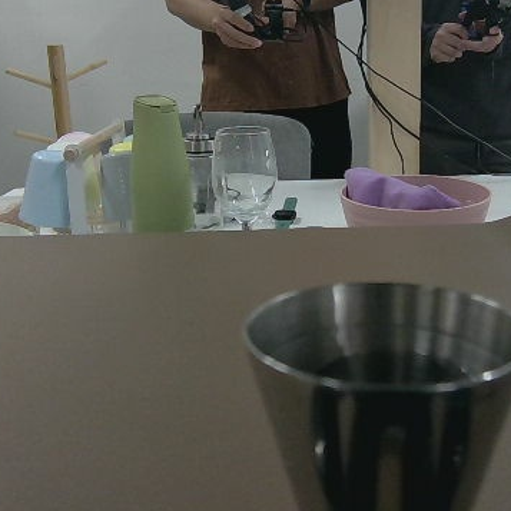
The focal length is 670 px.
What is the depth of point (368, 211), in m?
0.801
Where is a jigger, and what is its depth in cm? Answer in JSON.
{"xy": [355, 421], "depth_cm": 17.2}
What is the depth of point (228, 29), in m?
1.484
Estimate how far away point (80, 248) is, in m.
0.643
